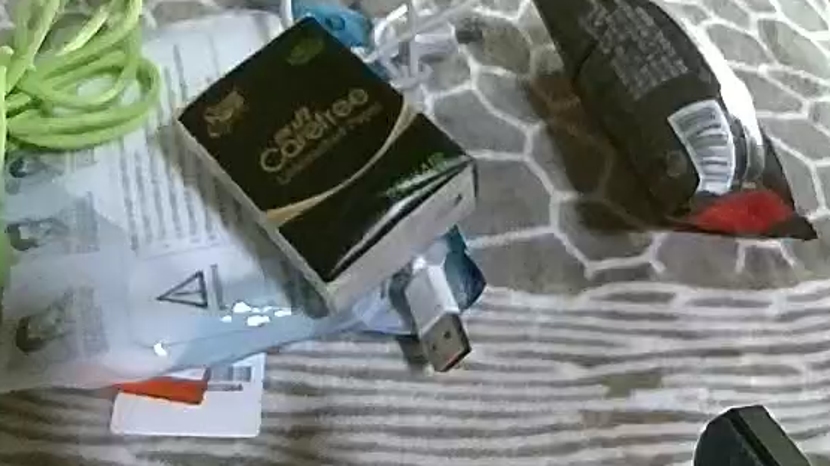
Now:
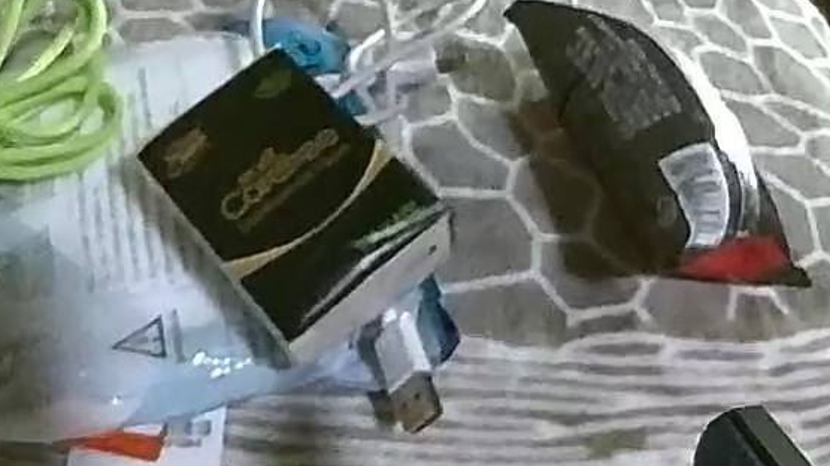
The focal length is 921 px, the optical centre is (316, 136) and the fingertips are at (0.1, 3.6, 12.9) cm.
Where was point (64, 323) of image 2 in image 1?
[109, 279]
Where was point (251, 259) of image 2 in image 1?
[289, 207]
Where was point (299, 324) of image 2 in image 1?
[335, 269]
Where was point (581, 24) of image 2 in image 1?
out of view
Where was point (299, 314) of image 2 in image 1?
[335, 259]
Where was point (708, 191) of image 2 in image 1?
[715, 144]
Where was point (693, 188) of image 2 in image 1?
[700, 141]
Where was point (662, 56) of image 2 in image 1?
[669, 23]
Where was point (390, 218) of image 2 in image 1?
[419, 167]
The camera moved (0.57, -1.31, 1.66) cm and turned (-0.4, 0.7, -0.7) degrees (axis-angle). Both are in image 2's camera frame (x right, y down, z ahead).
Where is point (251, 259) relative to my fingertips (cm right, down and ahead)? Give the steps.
In image 1: (289, 207)
Lens distortion: small
With the camera's turn undone = (289, 207) rotated by (0.4, -0.7, 0.7) degrees = (277, 200)
Shift in y = 200 - 259 = -59 px
Pixels from centre = 200 - 136 = 64 px
Depth = (focal length × move down - pixels from centre × move ahead) / shift = (921 × (-1.31) - 64 × 1.66) / (-59) = (-1206.51 - 106.24) / (-59) = -1312.75 / (-59) = 22.2 cm
Right of the camera = (x - centre x) × depth / focal length = (251 - 316) × 22.2 / 921 = -1.6 cm
Down from the camera = (y - centre y) × depth / focal length = (259 - 136) × 22.2 / 921 = 3.0 cm
From the fingertips = (right, down, depth) - fingertips = (-1.6, 3.0, 22.2) - (0.1, 3.6, 12.9) = (-1.7, -0.6, 9.3) cm
Between the fingers? no
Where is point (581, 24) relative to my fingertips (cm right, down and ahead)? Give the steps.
In image 1: out of view, so can't triangulate
Depth ≈ 28.2 cm
Right of the camera ≈ 8.4 cm
Down from the camera ≈ -3.6 cm
From the fingertips = (right, down, depth) - fingertips = (8.4, -3.6, 28.2) - (0.1, 3.6, 12.9) = (8.3, -7.2, 15.3) cm
Between the fingers? no
